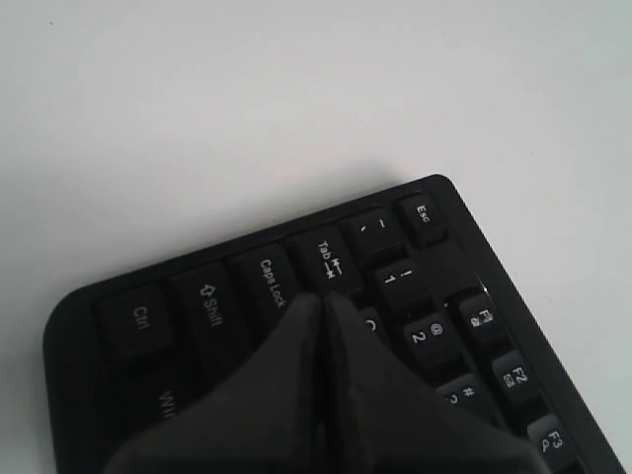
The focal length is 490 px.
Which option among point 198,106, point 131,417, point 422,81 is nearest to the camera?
point 131,417

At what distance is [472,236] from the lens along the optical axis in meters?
0.168

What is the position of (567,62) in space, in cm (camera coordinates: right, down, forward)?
(12.8, -7.9, 25.0)

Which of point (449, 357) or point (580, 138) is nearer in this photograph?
point (449, 357)

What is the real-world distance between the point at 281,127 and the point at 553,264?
0.122 m

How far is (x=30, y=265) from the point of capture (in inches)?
6.05

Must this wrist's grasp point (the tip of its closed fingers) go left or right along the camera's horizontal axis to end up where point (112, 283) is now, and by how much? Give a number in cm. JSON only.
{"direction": "left", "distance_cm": 6.0}

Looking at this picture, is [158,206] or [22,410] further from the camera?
[158,206]

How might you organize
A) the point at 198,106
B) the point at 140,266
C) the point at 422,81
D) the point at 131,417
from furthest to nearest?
the point at 422,81 → the point at 198,106 → the point at 140,266 → the point at 131,417

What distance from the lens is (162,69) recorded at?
0.197 m

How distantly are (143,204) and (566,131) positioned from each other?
0.622ft

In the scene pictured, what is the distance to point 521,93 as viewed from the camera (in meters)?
0.234

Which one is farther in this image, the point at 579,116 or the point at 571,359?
the point at 579,116

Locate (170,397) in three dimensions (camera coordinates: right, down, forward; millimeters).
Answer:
(-38, 47, 128)

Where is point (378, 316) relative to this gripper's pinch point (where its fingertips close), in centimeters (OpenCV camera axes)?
(1.8, -0.4, 2.7)

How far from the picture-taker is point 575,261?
19.8cm

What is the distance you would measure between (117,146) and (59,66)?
0.042 m

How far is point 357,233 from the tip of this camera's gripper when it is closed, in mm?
49

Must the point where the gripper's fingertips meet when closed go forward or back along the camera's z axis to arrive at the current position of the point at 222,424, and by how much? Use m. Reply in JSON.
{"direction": "back", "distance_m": 0.060}

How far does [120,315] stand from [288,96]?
0.113 meters

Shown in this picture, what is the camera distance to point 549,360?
152mm

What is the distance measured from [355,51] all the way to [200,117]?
80mm

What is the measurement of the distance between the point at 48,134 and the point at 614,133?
24.5 cm

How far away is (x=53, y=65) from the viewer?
18.8 centimetres

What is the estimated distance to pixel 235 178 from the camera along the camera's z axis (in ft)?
0.600

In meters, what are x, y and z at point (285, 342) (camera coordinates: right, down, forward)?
(-0.005, 0.023, 0.089)

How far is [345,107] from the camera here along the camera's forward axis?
20.9 centimetres
